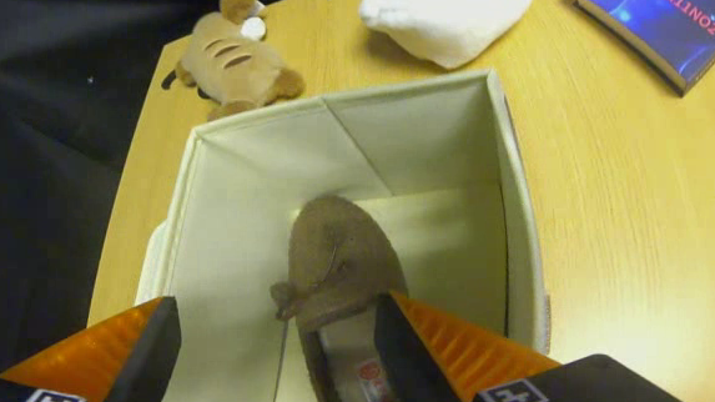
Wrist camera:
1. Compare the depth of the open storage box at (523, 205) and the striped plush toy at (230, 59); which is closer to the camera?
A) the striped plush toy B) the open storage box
B
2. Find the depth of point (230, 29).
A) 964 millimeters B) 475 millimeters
B
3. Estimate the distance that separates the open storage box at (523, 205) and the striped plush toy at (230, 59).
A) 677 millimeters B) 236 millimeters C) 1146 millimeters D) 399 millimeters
D
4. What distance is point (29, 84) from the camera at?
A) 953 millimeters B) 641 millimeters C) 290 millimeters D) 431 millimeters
B
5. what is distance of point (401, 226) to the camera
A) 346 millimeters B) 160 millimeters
A
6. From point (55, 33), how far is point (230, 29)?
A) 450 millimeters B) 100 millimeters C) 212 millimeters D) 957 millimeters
A
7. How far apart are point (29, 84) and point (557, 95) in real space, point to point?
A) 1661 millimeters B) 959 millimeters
B
